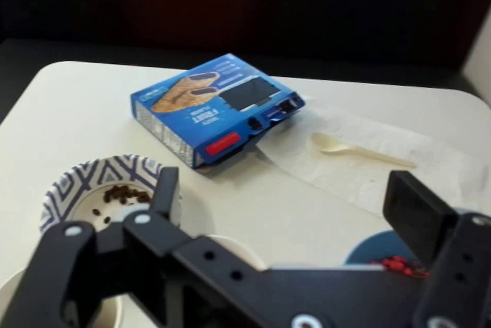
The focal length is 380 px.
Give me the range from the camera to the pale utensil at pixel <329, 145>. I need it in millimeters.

The pale utensil at pixel <329, 145> sits about 534 millimeters away.

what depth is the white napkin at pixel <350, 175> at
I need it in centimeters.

Somewhere near 50.1 centimeters.

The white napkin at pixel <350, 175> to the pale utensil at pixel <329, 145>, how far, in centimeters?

Somewhere around 5.3 centimeters.

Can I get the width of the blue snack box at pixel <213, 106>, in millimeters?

Probably around 204 millimeters.

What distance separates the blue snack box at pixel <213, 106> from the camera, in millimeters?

Roughly 524 millimeters.

